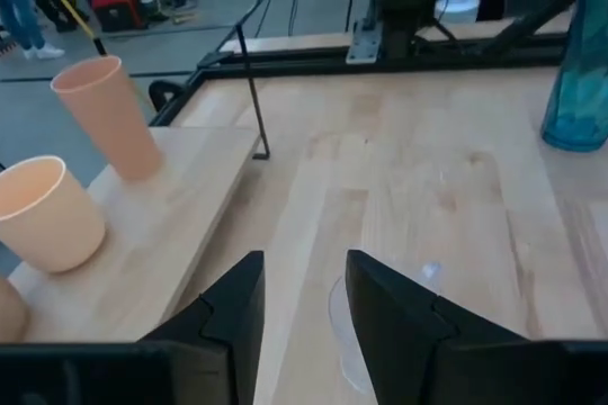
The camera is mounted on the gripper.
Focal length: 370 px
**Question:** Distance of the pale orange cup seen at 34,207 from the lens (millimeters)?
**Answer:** 299 millimeters.

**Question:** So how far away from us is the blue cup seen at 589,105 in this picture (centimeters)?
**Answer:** 37.1 centimeters.

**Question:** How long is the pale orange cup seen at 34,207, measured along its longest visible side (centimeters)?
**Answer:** 11.3 centimeters.

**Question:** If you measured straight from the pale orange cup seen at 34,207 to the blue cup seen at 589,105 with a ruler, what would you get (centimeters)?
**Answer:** 53.8 centimeters.

